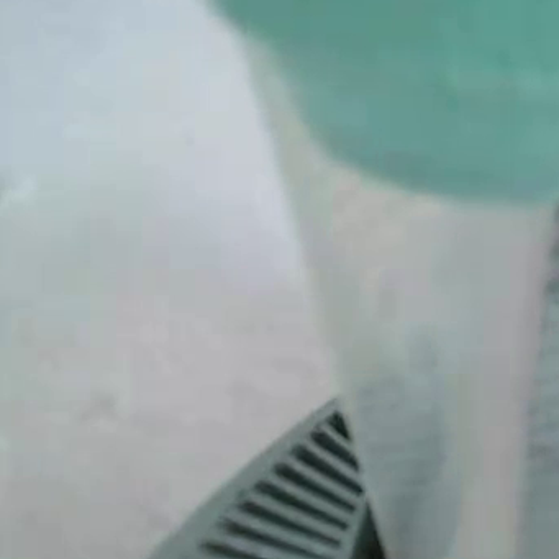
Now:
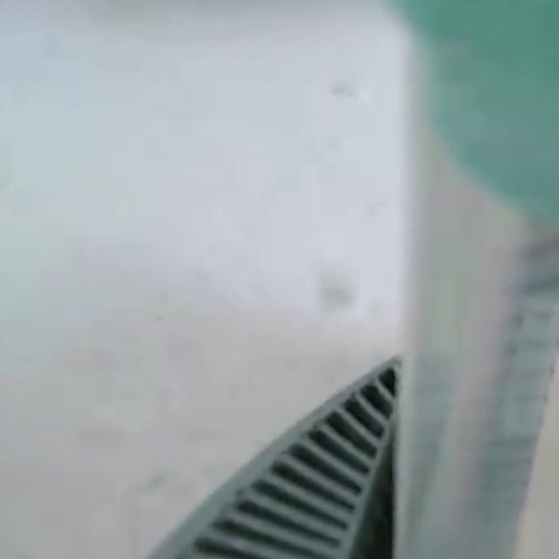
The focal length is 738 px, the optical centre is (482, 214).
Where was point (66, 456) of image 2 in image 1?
[208, 405]
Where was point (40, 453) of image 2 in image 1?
[185, 396]
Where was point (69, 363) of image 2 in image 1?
[222, 317]
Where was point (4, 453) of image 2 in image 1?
[153, 389]
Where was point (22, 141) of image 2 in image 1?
[206, 102]
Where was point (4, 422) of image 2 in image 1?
[157, 360]
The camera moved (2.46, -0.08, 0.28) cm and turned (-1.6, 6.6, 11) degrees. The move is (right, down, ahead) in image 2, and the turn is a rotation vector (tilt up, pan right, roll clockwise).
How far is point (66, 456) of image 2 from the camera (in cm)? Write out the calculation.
In image 1: (208, 405)
Lens distortion: small
With the camera's turn undone = (208, 405) rotated by (1.6, -6.6, -11) degrees = (152, 451)
Parallax in x = 152 - 66 = 86 px
Pixels from centre = 152 - 482 = -330 px
Depth = (focal length × move right - pixels from centre × move ahead) / parallax = (738 × 2.46 - (-330) × 0.28) / 86 = (1815.48 - (-92.4)) / 86 = 1907.88 / 86 = 22.2 cm
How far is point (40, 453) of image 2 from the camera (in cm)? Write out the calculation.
In image 1: (185, 396)
Lens distortion: small
With the camera's turn undone = (185, 396) rotated by (1.6, -6.6, -11) degrees = (125, 447)
Parallax in x = 125 - 40 = 85 px
Pixels from centre = 125 - 482 = -357 px
Depth = (focal length × move right - pixels from centre × move ahead) / parallax = (738 × 2.46 - (-357) × 0.28) / 85 = (1815.48 - (-99.96)) / 85 = 1915.44 / 85 = 22.5 cm
